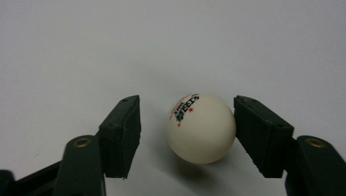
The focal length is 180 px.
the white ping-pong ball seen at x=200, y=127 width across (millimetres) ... 31
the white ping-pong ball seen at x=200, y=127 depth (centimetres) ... 8.7
